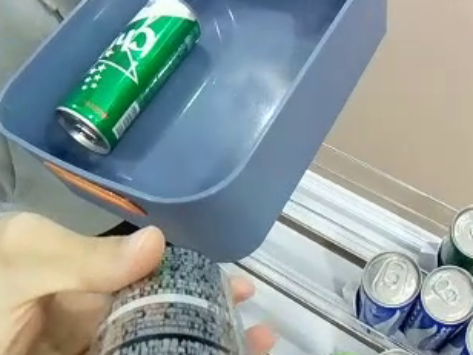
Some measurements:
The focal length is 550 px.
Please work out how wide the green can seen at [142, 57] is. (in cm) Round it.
Roughly 5 cm.
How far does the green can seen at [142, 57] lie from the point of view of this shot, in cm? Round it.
About 40 cm.
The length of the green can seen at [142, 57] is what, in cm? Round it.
Roughly 14 cm.
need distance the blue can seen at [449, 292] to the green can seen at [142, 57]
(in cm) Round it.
The distance is about 32 cm.
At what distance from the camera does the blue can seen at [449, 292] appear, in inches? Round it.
Somewhere near 17 in.
